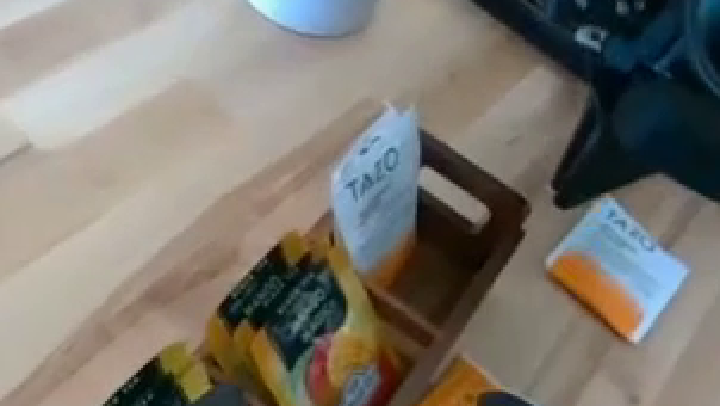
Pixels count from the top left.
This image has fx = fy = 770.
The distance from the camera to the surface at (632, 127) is 13.4 in.
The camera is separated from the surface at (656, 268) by 18.1 in.
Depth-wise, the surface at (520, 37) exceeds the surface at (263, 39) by 3.3 in.
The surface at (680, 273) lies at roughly 18.3 in from the camera.
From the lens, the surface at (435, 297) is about 15.5 in away.
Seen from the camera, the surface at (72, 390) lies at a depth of 12.2 in.
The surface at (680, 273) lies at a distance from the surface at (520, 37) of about 8.1 in.
